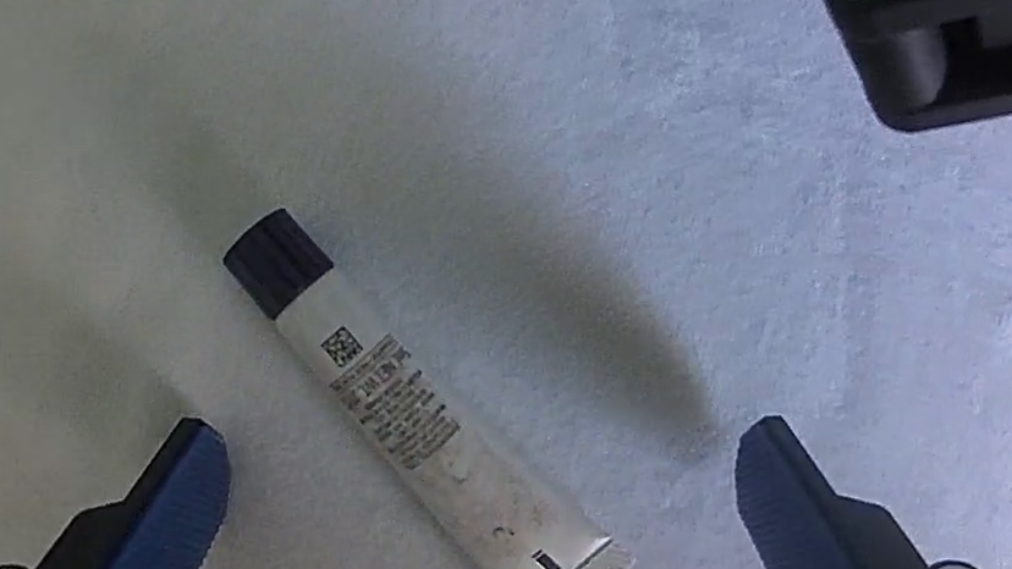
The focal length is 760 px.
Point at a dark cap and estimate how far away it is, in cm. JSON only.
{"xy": [279, 264], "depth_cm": 11.1}
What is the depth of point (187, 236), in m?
0.115
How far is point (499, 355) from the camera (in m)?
0.117
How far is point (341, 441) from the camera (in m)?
0.115
